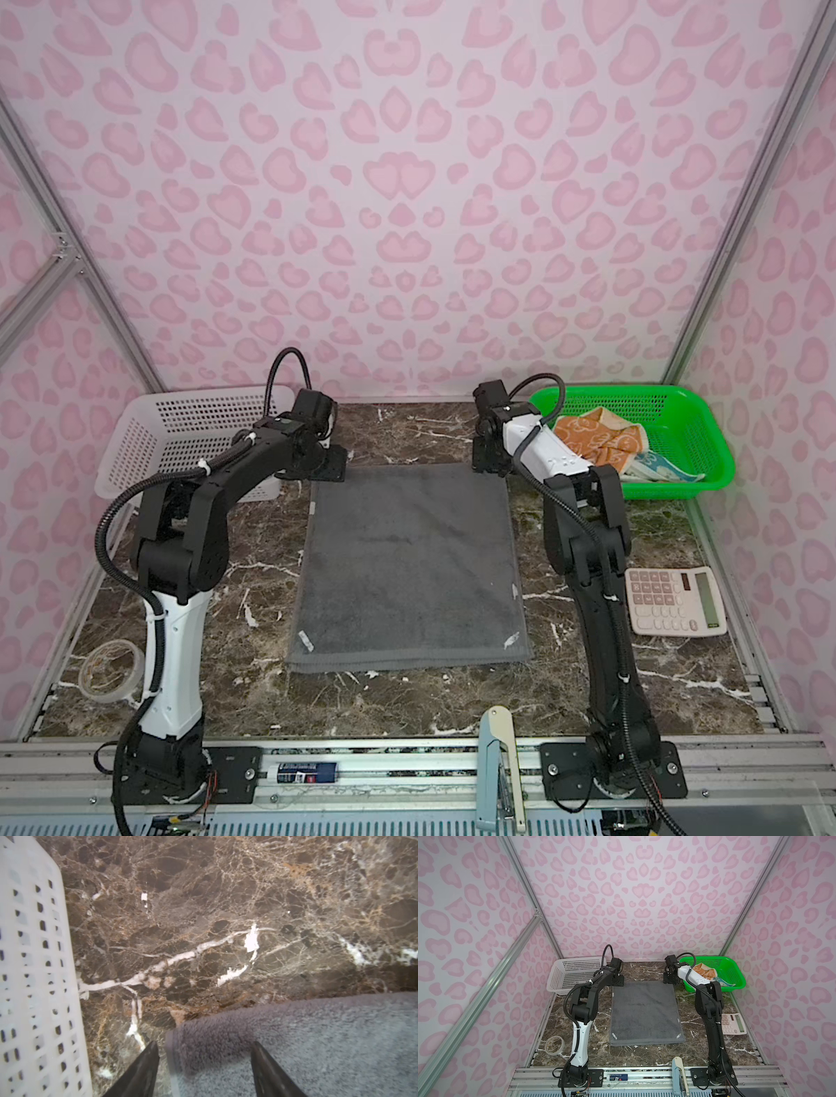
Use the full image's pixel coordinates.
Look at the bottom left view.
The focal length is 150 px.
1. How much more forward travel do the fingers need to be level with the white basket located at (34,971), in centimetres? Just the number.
2.3
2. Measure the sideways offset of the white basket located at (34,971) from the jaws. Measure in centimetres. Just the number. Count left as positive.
+10.9
